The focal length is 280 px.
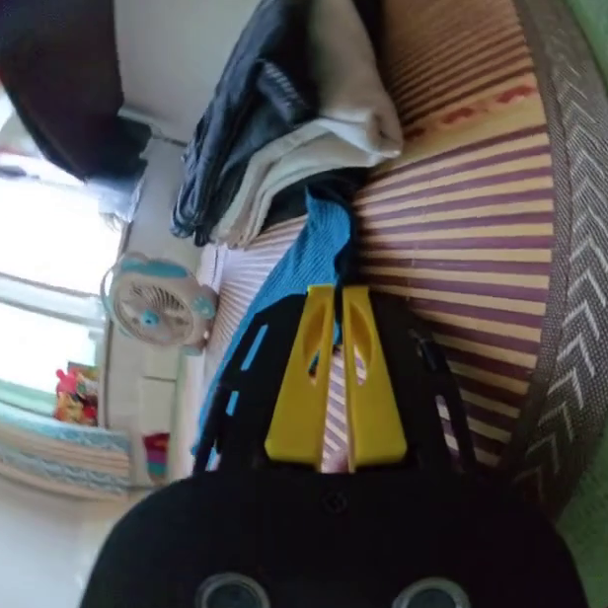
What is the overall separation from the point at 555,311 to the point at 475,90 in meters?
0.150

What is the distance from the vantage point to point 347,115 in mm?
142

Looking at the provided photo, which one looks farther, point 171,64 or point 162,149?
point 162,149

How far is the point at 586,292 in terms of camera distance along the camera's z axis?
7.4 cm

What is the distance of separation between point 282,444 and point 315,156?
8.25 inches

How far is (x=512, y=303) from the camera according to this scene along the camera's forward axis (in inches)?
4.12

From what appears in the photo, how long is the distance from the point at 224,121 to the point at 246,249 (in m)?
0.352

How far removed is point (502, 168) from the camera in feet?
0.367

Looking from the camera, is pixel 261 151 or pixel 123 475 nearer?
pixel 261 151

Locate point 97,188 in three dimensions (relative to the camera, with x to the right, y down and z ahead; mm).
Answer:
(-1270, -662, 1337)

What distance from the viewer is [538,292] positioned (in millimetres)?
94

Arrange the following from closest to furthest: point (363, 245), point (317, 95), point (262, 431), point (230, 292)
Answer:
point (262, 431) → point (317, 95) → point (363, 245) → point (230, 292)

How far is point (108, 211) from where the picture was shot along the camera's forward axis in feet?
5.497

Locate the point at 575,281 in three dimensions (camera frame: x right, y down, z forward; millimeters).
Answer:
(111, -7, 79)

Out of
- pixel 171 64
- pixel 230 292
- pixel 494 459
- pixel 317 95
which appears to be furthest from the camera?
pixel 171 64

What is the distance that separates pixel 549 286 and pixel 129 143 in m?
1.933

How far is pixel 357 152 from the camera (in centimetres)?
18.5

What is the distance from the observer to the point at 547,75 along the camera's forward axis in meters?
0.080

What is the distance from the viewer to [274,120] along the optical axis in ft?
0.574

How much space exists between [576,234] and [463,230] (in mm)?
63

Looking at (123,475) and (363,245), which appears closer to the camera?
(363,245)

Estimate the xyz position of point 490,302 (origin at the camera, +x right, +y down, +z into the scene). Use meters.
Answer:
(0.090, 0.000, 0.115)

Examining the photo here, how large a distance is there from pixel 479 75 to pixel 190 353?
0.937 metres
